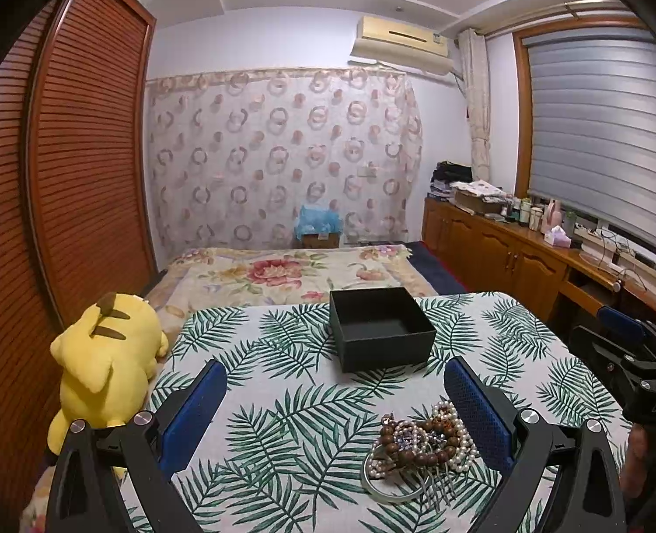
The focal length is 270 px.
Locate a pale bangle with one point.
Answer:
(389, 486)

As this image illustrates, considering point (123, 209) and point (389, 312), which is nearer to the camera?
point (389, 312)

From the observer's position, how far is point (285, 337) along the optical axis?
0.408 meters

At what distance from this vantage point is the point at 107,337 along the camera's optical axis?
1.511 ft

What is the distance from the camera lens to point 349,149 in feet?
6.814

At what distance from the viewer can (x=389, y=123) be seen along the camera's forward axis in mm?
2012

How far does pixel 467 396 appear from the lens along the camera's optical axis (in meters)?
0.082

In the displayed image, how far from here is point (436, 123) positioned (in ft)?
6.760

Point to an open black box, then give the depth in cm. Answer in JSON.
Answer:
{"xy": [380, 326], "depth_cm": 42.9}

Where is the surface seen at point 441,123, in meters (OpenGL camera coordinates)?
(1.031, 1.337, -2.070)

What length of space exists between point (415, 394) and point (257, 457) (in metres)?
0.202

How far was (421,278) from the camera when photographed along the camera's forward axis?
1.267 metres

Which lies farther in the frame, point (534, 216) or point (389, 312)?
point (534, 216)

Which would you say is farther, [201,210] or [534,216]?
[201,210]

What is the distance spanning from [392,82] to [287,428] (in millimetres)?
2459

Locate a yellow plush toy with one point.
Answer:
[106, 359]

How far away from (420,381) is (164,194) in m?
2.315

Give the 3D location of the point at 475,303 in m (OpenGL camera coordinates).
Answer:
(0.303, -0.073, -0.492)

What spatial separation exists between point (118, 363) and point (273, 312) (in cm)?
39.6

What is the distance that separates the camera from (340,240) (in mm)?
2326
